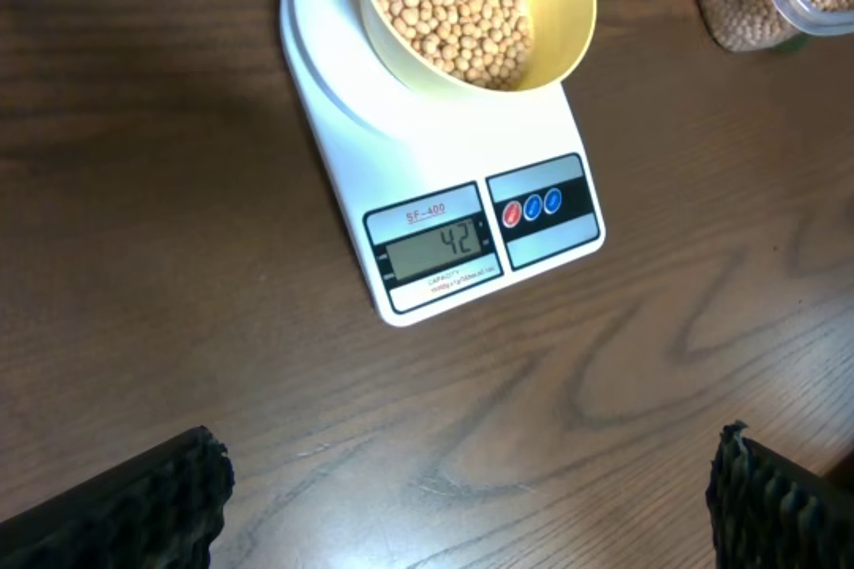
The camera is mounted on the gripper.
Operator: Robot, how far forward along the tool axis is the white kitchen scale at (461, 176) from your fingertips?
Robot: Approximately 20.9cm
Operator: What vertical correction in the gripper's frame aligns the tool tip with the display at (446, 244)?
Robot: Down by 3.1cm
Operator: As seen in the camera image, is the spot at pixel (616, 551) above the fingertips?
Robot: No
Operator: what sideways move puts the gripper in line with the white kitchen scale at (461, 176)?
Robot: Left by 0.7cm
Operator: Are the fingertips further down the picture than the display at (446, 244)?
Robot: Yes
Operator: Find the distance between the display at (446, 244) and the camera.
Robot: Approximately 27.9cm
